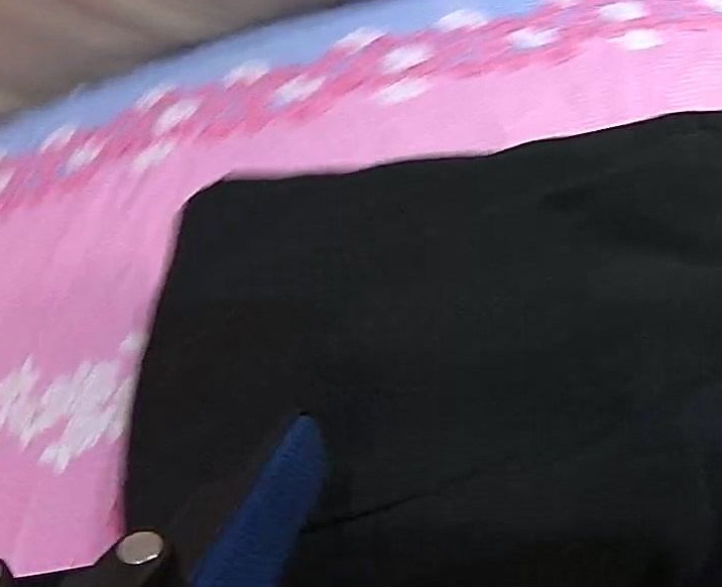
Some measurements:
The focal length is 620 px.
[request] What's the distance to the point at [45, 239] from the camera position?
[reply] Around 400 millimetres.
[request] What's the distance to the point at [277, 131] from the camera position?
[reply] Around 434 millimetres.
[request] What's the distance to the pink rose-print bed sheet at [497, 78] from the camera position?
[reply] Around 423 millimetres.
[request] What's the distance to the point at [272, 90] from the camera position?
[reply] Around 482 millimetres.
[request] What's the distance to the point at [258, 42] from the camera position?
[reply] Around 552 millimetres.
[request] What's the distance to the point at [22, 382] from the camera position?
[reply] Around 309 millimetres.
